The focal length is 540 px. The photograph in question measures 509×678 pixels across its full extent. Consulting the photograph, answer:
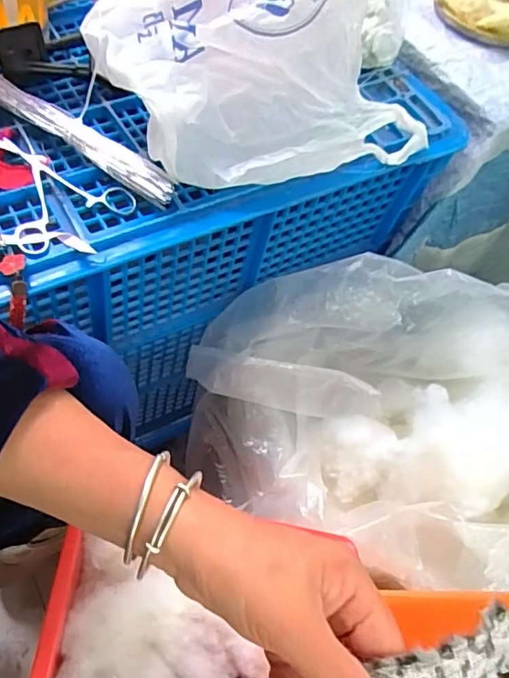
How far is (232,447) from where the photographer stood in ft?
1.917

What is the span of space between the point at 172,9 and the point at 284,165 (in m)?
0.168

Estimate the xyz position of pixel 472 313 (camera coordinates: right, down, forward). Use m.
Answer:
(0.213, -0.021, 0.614)

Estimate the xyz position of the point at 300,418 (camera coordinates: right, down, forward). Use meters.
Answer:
(0.041, 0.088, 0.593)

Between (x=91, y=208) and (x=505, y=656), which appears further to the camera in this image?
(x=91, y=208)

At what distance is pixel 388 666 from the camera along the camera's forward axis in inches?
10.03

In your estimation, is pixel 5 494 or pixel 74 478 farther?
pixel 5 494

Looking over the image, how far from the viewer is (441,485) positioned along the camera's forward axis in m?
0.572

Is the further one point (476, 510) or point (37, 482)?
point (476, 510)

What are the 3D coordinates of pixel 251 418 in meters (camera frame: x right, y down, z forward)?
(-0.010, 0.088, 0.580)

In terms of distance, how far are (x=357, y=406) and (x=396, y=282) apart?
131 mm

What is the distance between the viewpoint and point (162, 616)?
410 mm

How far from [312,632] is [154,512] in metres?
0.092

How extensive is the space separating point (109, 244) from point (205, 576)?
11.89 inches

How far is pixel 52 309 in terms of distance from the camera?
18.45 inches

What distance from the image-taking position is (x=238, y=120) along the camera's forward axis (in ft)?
1.684

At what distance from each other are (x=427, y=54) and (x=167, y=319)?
1.388 feet

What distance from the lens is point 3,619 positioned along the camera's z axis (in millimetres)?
698

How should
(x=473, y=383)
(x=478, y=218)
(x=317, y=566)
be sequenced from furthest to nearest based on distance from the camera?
(x=478, y=218) > (x=473, y=383) > (x=317, y=566)

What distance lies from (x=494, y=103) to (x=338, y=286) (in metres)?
0.277

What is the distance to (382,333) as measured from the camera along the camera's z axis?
57.2cm

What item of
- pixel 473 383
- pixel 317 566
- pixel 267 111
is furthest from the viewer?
pixel 473 383

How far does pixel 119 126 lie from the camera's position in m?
0.549
